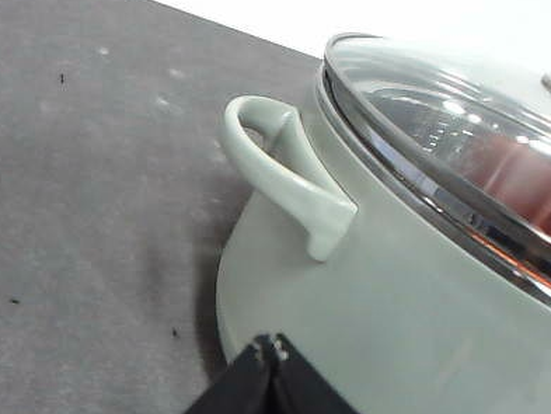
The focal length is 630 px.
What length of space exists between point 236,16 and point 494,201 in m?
0.637

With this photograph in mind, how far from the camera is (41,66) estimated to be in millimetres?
479

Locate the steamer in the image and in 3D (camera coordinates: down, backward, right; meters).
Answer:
(428, 312), at (0.032, -0.193, 0.046)

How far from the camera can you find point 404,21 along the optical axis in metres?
0.810

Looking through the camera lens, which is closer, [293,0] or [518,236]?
[518,236]

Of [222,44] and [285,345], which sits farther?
[222,44]

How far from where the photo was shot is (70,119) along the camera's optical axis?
43.2cm

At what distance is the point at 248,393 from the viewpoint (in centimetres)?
10.2

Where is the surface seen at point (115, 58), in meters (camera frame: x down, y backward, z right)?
(-0.127, -0.549, -0.137)

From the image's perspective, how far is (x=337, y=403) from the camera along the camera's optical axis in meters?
0.099

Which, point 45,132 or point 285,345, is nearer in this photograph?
point 285,345

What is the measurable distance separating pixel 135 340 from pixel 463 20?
68.0 centimetres

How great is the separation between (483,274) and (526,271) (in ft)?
0.038

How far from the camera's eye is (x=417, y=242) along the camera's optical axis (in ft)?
0.638

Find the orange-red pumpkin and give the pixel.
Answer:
[547, 190]

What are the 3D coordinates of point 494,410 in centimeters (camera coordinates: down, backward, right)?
(6.0, -18.8, 6.5)

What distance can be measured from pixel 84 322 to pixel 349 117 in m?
0.154

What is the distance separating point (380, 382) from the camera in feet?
0.672

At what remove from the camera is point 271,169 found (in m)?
0.208
